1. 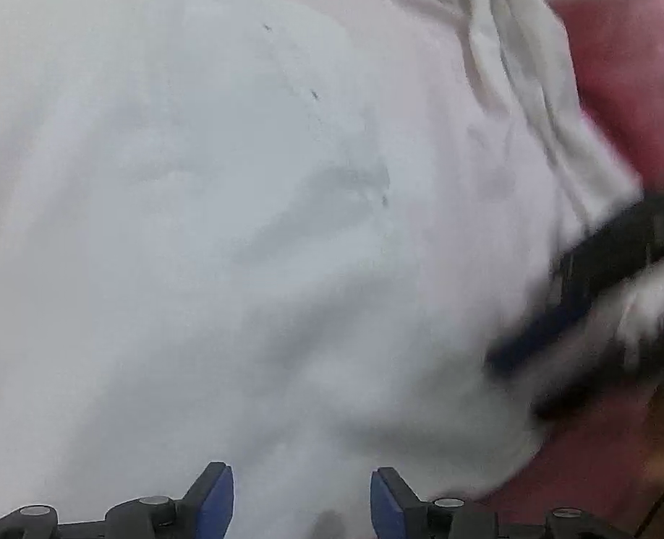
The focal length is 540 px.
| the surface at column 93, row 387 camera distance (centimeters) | 16.7 |
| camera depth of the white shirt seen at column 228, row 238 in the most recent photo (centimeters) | 22.4 |
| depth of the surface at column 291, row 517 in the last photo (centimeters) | 17.5 |
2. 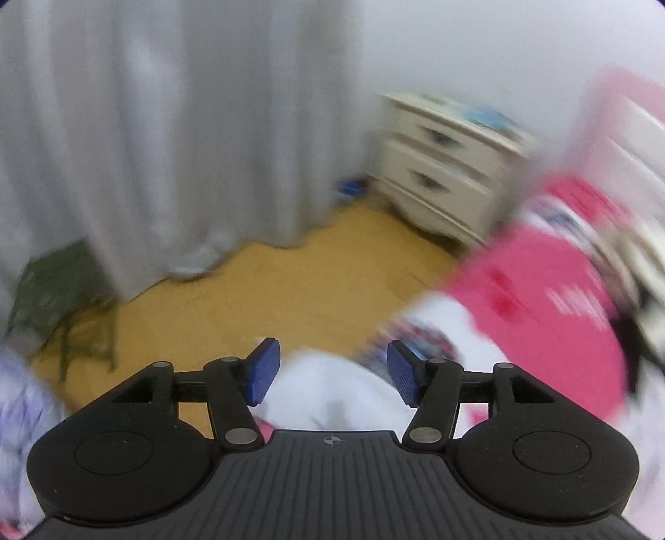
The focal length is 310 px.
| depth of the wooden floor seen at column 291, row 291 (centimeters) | 95.4 |
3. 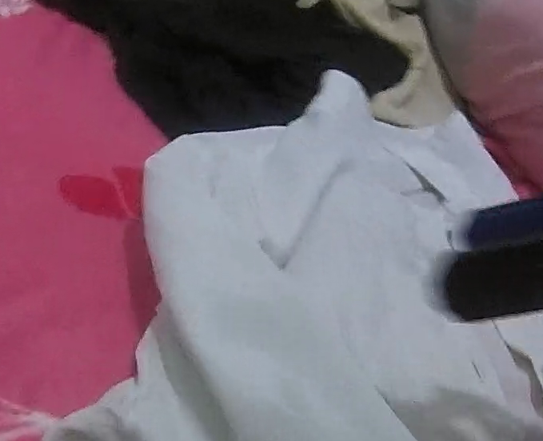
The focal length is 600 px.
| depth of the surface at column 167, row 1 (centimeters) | 43.2 |
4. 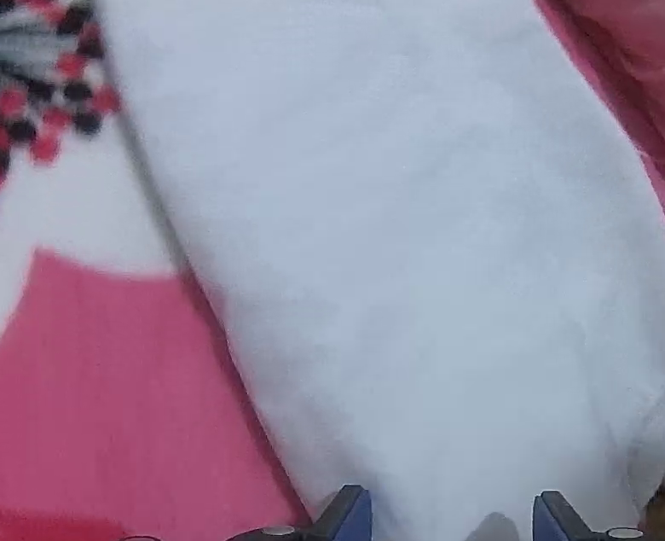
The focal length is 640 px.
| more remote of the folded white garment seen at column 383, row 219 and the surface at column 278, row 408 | folded white garment seen at column 383, row 219 |
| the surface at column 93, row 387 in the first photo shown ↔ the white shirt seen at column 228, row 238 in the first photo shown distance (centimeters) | 8.5 |
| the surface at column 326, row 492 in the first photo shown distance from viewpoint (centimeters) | 18.6 |
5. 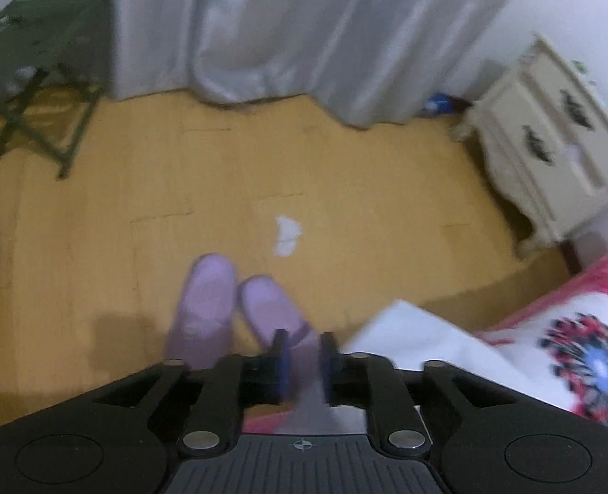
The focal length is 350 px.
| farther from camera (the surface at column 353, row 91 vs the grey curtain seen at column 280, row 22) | surface at column 353, row 91 |
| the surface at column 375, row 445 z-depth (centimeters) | 6.1 |
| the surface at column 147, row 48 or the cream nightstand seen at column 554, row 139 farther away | cream nightstand seen at column 554, row 139 |
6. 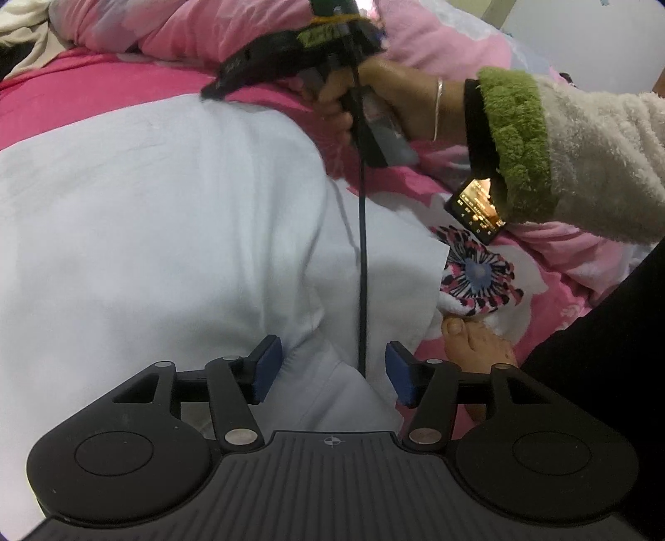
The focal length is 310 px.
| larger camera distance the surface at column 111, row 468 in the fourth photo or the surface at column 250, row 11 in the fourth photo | surface at column 250, row 11 in the fourth photo |
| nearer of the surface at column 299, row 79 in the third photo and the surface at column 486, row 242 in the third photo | surface at column 486, row 242 in the third photo |
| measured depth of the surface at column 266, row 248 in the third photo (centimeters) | 27.4 |
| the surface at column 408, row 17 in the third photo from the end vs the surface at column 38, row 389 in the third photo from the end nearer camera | surface at column 38, row 389 in the third photo from the end |
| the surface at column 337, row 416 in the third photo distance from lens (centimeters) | 18.2 |
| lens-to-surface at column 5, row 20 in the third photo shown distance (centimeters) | 43.1 |
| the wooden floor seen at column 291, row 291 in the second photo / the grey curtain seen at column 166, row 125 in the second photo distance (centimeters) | 61.1 |
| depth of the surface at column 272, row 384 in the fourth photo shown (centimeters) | 16.8 |
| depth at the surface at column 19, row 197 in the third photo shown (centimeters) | 27.1 |
